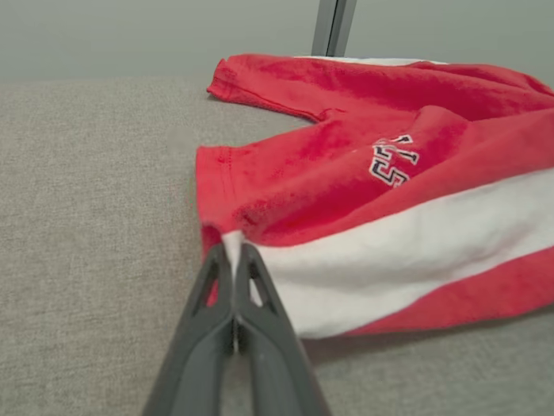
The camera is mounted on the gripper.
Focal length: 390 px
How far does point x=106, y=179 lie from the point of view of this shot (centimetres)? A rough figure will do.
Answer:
About 21 centimetres.
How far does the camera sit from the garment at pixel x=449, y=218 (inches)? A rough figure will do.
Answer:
About 6 inches.
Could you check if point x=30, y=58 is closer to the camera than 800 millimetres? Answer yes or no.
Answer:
Yes.
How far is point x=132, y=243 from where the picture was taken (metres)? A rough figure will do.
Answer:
About 0.17 metres.
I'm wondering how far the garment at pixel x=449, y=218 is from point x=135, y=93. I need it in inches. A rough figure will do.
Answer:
About 10 inches.
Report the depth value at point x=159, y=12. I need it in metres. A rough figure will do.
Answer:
About 0.57 metres.
